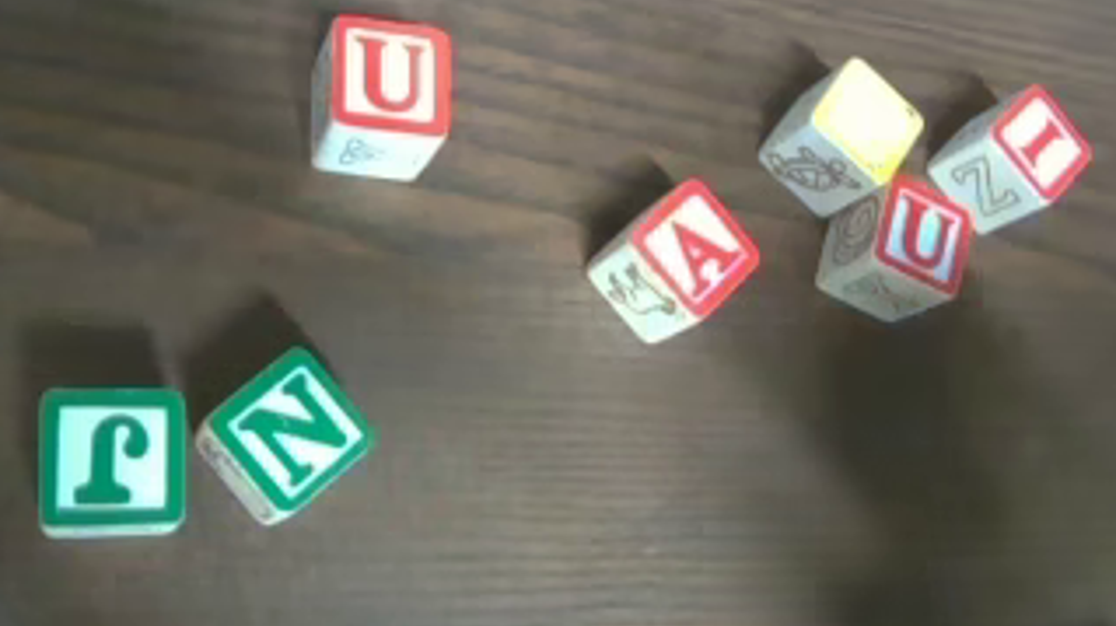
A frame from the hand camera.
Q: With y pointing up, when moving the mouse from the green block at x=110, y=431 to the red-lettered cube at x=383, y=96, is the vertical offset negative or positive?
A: positive
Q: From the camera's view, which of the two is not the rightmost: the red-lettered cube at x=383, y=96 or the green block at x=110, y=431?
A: the green block
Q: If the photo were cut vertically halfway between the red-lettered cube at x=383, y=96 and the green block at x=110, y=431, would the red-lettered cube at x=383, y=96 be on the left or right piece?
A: right
